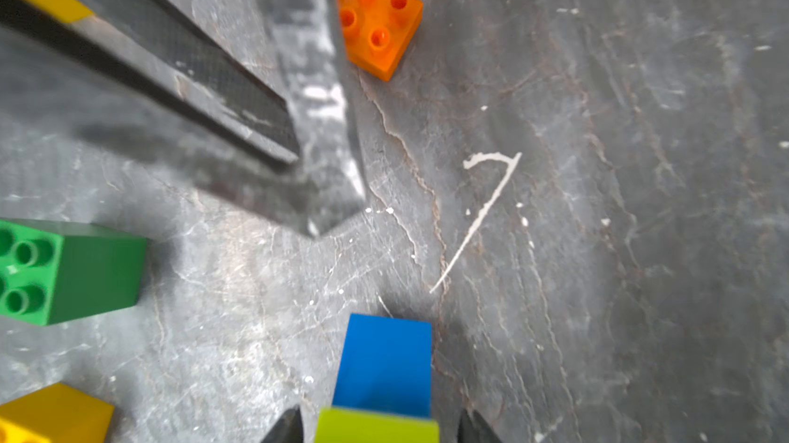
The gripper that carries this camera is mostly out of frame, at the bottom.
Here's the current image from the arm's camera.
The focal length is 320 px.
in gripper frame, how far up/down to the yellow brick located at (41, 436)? It's 3.3 centimeters down in the gripper's frame.
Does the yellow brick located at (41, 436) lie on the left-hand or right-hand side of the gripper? That's left.
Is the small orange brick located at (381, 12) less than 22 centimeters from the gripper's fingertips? Yes.
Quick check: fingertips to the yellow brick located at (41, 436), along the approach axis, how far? Looks like 1.8 centimeters.
